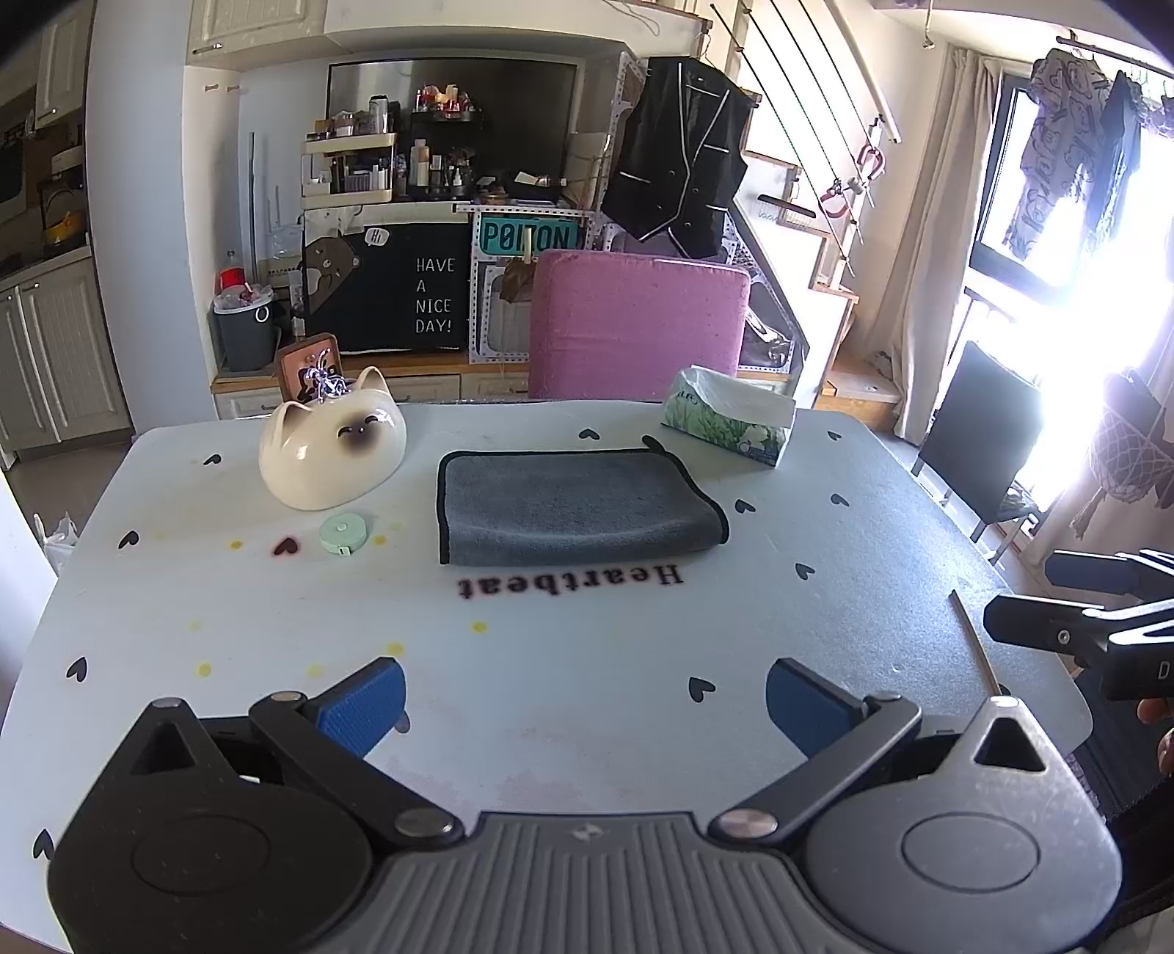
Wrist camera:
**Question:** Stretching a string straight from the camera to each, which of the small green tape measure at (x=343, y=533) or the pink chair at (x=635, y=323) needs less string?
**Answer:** The small green tape measure.

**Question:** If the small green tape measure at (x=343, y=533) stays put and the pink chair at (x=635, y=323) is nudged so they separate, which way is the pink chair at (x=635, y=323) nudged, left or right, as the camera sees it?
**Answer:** Right.

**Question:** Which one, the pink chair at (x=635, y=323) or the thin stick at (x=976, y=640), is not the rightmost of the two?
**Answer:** The pink chair.

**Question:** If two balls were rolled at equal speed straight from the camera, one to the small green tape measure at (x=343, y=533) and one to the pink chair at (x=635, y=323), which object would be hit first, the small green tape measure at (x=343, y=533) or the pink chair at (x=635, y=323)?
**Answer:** The small green tape measure.

